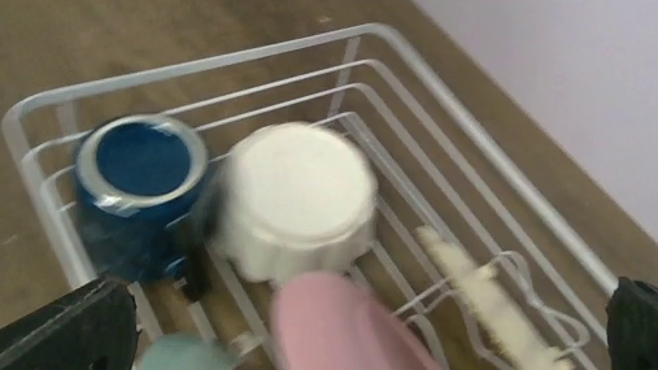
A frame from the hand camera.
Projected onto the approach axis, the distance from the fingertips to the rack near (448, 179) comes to 0.390 metres.
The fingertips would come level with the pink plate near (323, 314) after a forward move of 0.117 metres.
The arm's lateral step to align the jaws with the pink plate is 0.023 metres to the left.
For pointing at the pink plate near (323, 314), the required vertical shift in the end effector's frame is down.
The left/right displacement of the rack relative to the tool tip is 0.083 metres to the right.
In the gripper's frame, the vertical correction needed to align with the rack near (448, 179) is 0.205 metres down.
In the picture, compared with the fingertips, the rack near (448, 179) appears higher.
